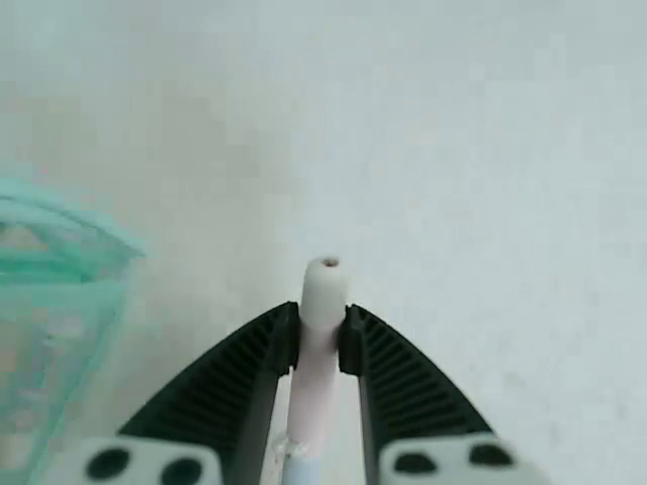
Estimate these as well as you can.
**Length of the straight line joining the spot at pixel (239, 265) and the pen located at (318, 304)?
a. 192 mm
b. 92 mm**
b.

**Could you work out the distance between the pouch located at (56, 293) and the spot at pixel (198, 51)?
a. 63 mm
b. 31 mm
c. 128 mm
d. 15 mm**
c.

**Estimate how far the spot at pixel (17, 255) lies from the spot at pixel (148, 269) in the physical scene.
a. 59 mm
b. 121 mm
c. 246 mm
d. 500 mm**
a.

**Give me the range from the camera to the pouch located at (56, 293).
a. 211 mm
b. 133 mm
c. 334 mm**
a.

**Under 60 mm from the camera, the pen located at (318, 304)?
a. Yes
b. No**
b.

